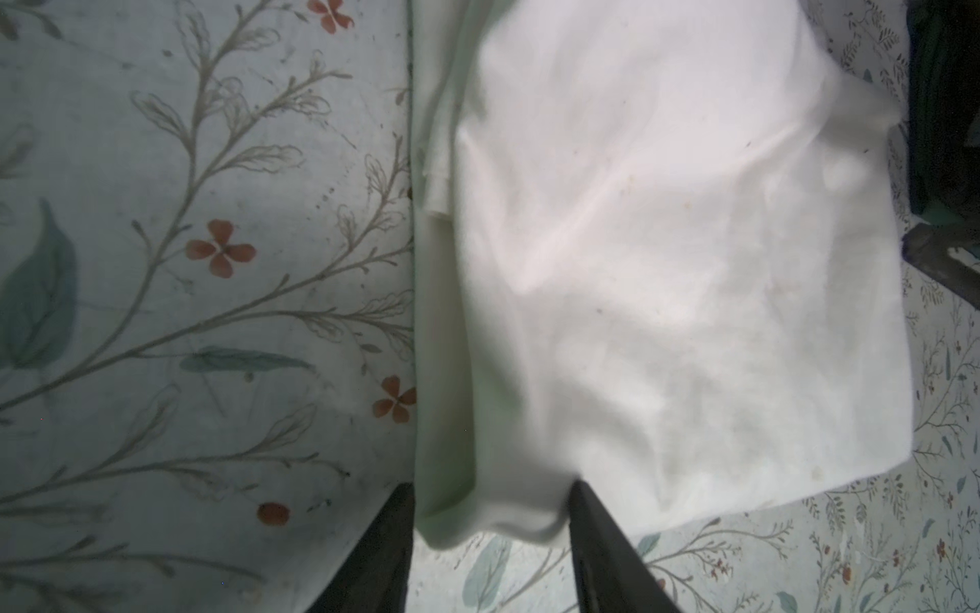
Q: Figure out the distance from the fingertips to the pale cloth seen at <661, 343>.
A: about 77 millimetres
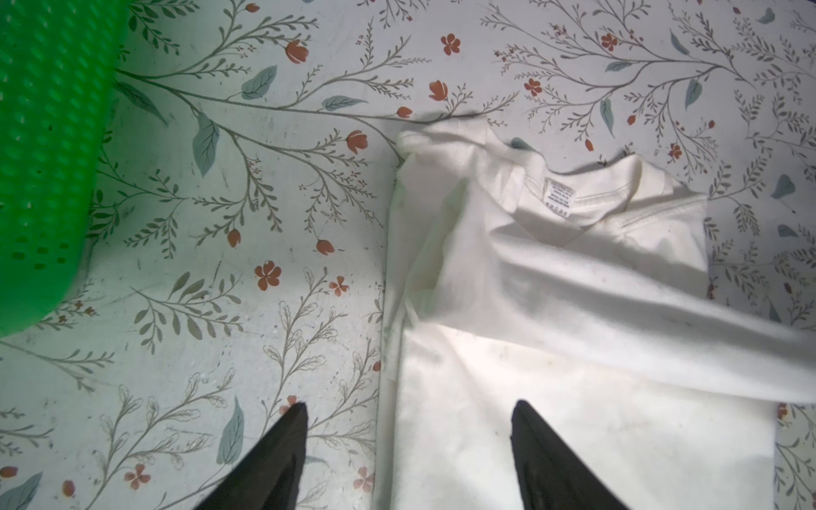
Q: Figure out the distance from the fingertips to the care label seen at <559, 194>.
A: about 202 millimetres
